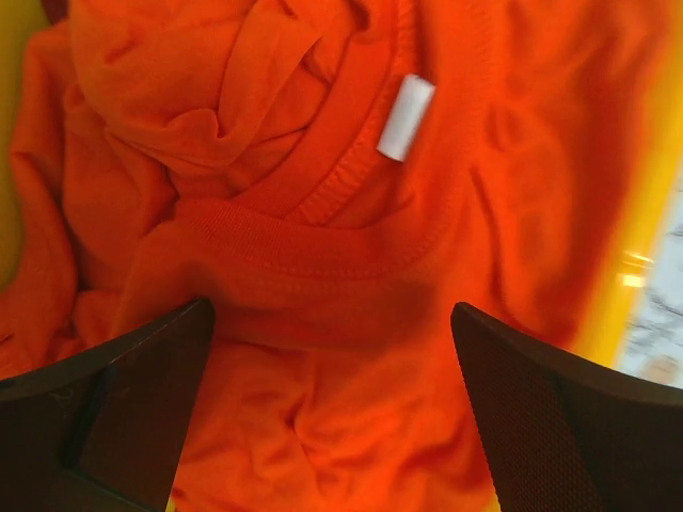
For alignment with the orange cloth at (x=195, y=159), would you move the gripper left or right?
left
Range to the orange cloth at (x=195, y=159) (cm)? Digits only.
12.7
